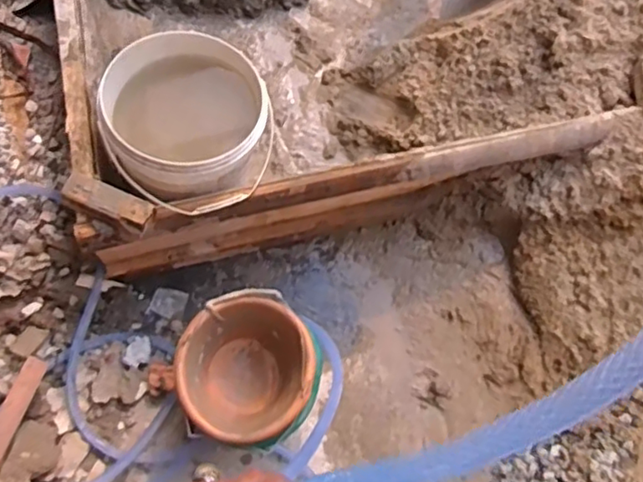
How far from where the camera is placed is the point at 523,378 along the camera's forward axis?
134.7 cm

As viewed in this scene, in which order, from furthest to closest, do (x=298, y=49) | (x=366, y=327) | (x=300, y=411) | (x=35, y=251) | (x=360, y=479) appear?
(x=298, y=49) > (x=366, y=327) > (x=35, y=251) > (x=300, y=411) > (x=360, y=479)

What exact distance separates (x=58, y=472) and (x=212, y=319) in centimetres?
42.5

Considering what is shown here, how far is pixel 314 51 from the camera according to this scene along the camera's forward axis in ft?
5.01

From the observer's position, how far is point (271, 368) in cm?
126.8

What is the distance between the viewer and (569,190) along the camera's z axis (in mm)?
1285

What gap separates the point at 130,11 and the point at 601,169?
1.20 metres

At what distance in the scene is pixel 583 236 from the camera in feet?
4.22

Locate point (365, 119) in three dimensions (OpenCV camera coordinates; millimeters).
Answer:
(109, -304, 1482)

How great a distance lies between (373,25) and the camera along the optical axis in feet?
5.19

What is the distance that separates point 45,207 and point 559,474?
1.18 m

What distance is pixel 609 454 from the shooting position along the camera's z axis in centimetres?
122.4

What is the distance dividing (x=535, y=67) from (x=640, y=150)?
0.895 feet

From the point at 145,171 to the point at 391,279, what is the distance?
0.63m

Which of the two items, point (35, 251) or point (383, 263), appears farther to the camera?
point (383, 263)

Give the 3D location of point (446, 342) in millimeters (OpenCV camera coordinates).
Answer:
(274, 217, 1374)

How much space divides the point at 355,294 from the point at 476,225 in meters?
0.32

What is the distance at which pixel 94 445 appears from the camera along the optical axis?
4.070 feet

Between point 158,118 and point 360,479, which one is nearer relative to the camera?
point 360,479

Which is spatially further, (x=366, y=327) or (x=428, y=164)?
(x=366, y=327)

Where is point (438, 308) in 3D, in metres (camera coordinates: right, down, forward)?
(0.260, 0.146, 1.384)

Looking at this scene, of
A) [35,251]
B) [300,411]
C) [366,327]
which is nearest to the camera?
[300,411]

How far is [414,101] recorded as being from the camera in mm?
1439
